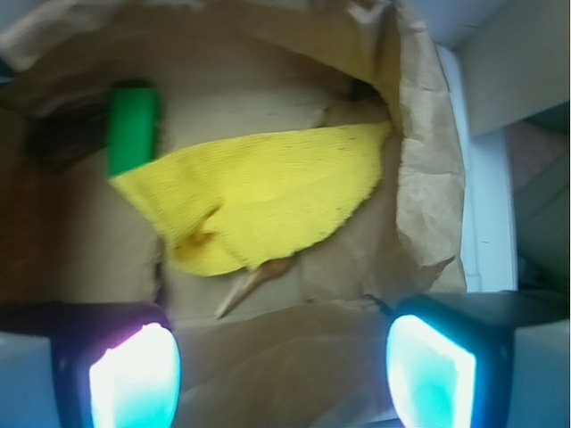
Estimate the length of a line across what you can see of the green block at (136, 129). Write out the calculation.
Physical size ≈ 3.5 cm
Edge pixels: (107, 128), (157, 131)
Size in the image = √((157 - 107)² + (131 - 128)²) = 50 px
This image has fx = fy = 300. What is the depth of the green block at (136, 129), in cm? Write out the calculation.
Distance from the camera = focal length × physical size / size in the image = 300 × 3.5 / 50 = 21.0 cm
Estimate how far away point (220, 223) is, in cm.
18.8
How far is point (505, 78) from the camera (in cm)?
18.2
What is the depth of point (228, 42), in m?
0.18
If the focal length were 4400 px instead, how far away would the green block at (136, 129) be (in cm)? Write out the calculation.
Distance from the camera = focal length × physical size / size in the image = 4400 × 3.5 / 50 = 308.0 cm
